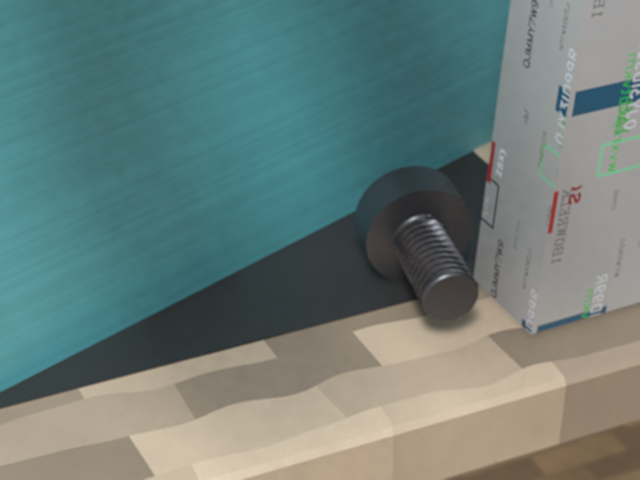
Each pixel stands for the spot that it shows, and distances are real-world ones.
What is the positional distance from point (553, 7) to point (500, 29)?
13.3 centimetres

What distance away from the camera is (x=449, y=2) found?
617mm

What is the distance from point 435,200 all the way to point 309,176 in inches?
1.97

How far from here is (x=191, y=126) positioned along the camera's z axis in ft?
1.777

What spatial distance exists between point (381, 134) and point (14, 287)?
0.167m

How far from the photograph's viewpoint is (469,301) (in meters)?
0.556

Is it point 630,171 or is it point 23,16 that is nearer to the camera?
point 23,16

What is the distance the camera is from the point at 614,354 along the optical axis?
0.566m

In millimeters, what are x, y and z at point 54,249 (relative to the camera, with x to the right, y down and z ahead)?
(-82, 3, 519)

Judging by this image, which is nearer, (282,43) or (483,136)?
(282,43)

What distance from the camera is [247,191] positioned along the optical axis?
578mm

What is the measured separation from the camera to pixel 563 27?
515mm

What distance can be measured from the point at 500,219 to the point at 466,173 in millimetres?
89

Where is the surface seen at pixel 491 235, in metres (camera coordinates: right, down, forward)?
(0.059, -0.002, 0.579)

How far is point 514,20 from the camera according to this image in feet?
1.764

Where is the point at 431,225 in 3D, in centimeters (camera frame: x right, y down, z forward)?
(3.8, -0.5, 57.2)

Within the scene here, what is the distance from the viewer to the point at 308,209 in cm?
60.8

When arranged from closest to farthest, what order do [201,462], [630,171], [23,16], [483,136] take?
1. [23,16]
2. [201,462]
3. [630,171]
4. [483,136]

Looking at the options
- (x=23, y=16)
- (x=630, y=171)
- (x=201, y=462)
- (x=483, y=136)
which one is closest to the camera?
(x=23, y=16)

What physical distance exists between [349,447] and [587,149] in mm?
121

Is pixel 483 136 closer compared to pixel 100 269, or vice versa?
pixel 100 269

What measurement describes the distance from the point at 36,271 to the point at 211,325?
0.072m

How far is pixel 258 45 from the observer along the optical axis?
21.60 inches
